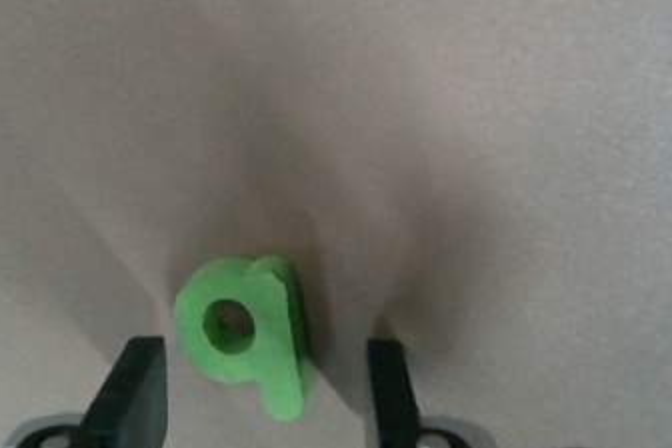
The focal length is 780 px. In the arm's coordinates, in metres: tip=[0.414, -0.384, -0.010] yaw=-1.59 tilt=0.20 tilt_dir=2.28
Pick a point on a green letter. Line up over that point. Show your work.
Green letter: at (247, 331)
Spot straight below the gripper: (261, 411)
Gap right in the picture ≈ 0.000 m
Gap up in the picture ≈ 0.022 m
Picture right, in the arm's axes = (cos(yaw), sin(yaw)) = (cos(-1.59), sin(-1.59)) = (-0.019, -1.000)
Picture up, in the arm's axes = (-sin(yaw), cos(yaw)) = (1.000, -0.019)
Move = gap right × picture right + gap up × picture up = 0.000 × (-0.019, -1.000) + 0.022 × (1.000, -0.019) = (0.022, 0.000) m
New position = tip + move = (0.414, -0.384) + (0.022, 0.000) = (0.436, -0.384) m
Distance to move = √(0.022² + 0.000²) = 0.022 m
Lined up before the move (within 0.02 m)? 0.022 ≥ 0.02, so no
